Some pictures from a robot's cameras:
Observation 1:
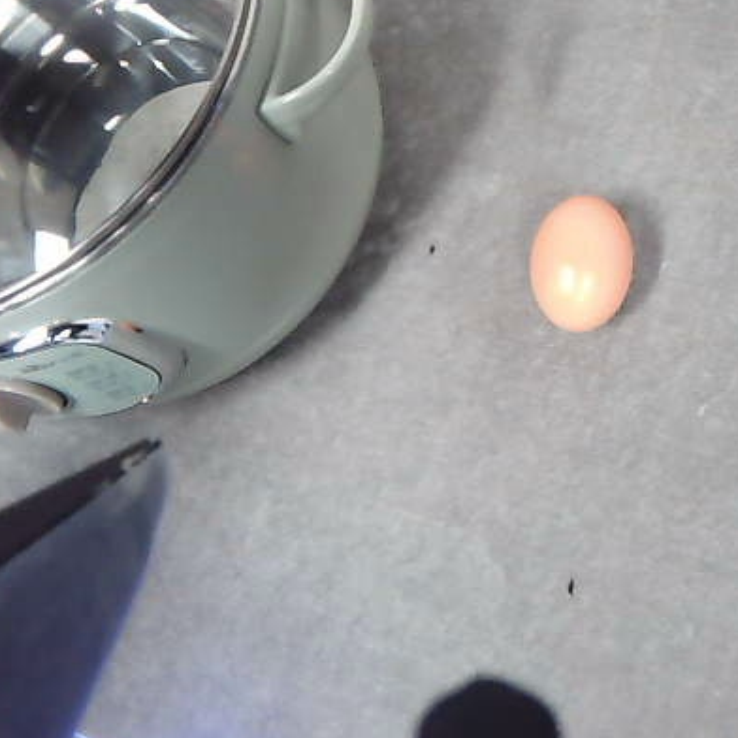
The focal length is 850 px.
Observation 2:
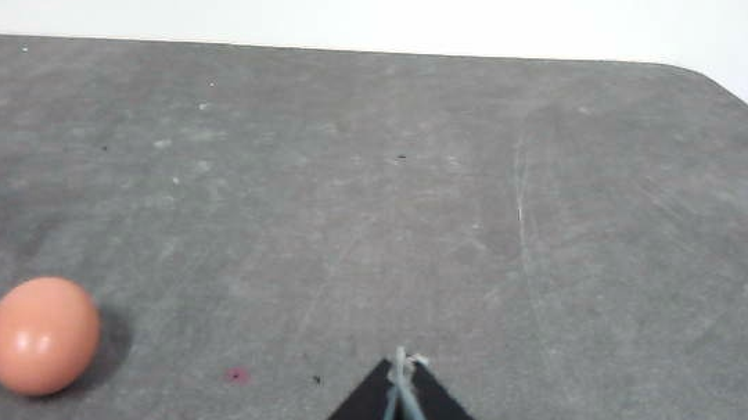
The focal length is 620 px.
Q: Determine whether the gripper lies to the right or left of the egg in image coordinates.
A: Right
